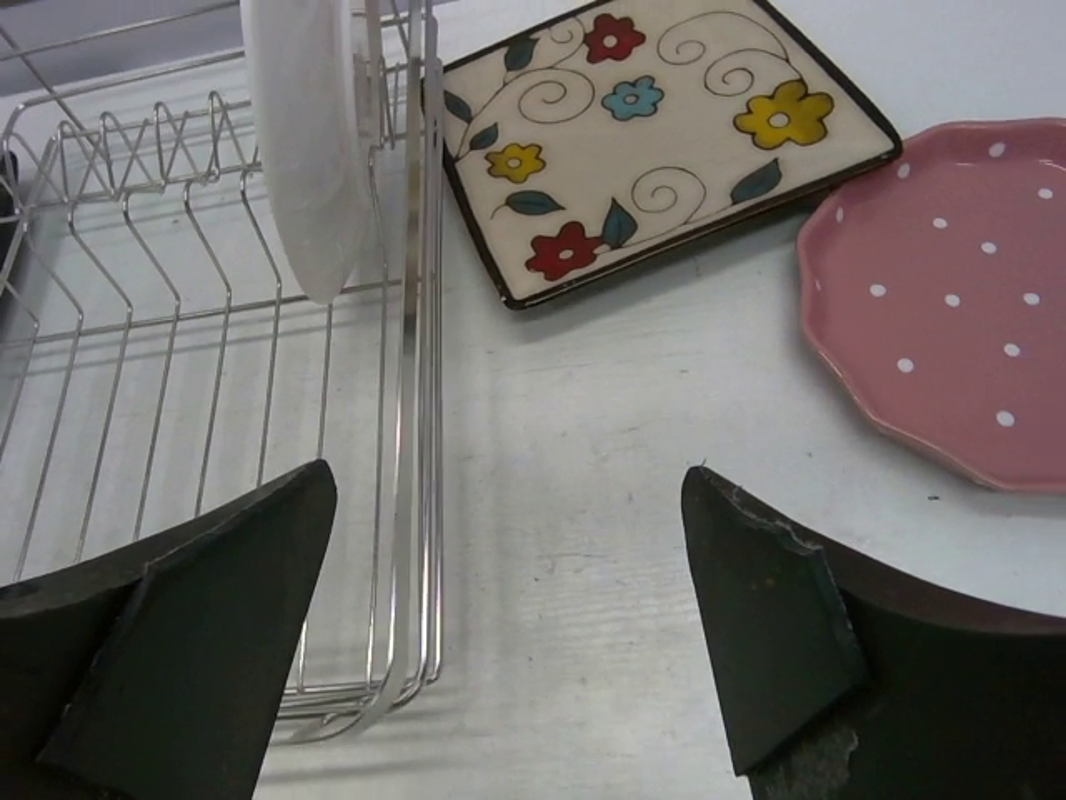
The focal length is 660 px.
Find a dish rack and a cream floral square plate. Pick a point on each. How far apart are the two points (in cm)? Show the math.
Dish rack: pixel (172, 370), depth: about 37.5 cm
Cream floral square plate: pixel (627, 129), depth: about 37.0 cm
Difference across the image: about 29.6 cm
Depth difference = 37.5 - 37.0 = 0.5 cm
Distance = sqrt(difference across the image^2 + depth difference^2) = sqrt(29.6^2 + 0.5^2) = 29.6 cm
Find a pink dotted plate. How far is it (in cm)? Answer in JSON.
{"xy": [935, 259], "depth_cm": 30.9}
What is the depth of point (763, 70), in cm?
36.3
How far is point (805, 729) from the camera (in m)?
0.085
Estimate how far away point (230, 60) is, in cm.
49.2
